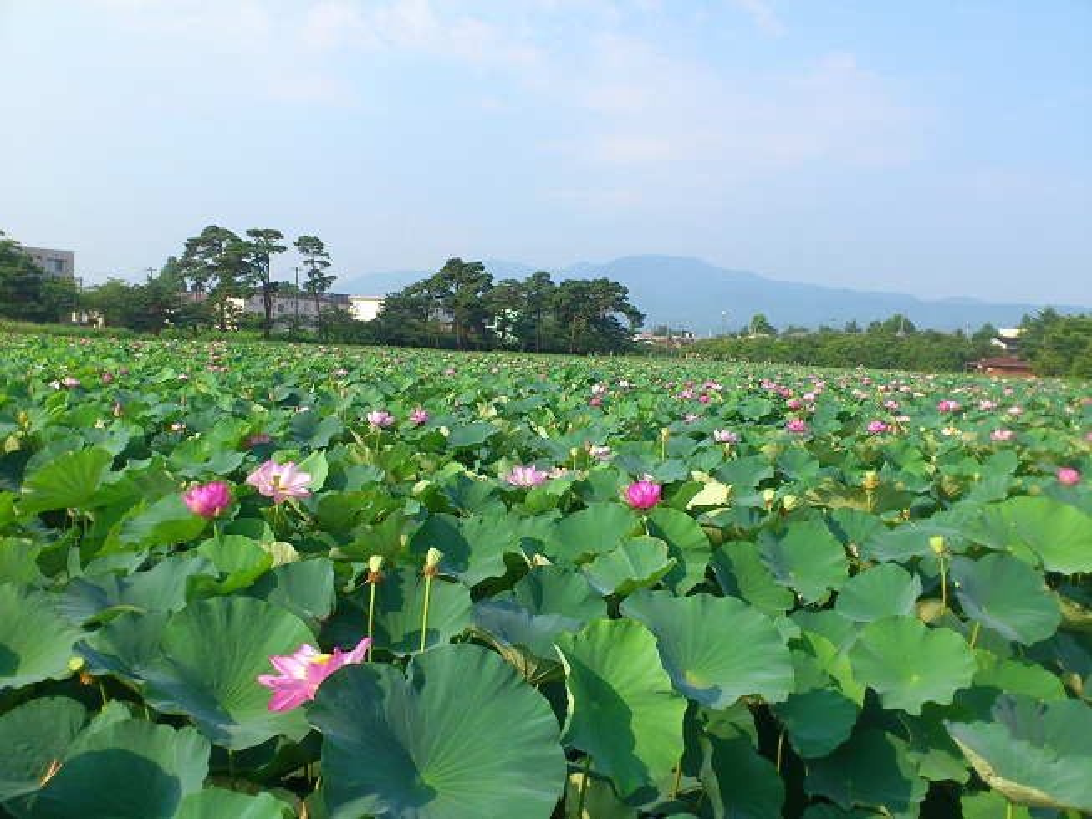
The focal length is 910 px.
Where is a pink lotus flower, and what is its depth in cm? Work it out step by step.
Position in the image: (306, 672)
Endpoints: (270, 699), (370, 640)
Size in pixels = sqrt((370 - 270)^2 + (699 - 640)^2) = 116 px
Physical size: about 24.0 cm
Depth = focal length * physical size / size in pixels = 910 * 24.0 / 116 = 188.3 cm
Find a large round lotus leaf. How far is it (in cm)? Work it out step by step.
Position in the image: (621, 702)
Endpoints: (596, 620), (646, 783)
Size in pixels = sqrt((646 - 596)^2 + (783 - 620)^2) = 170 px
Physical size: about 35.2 cm
Depth = focal length * physical size / size in pixels = 910 * 35.2 / 170 = 188.4 cm
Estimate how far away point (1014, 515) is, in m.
2.001
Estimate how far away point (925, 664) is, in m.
1.925
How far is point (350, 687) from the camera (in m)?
1.876
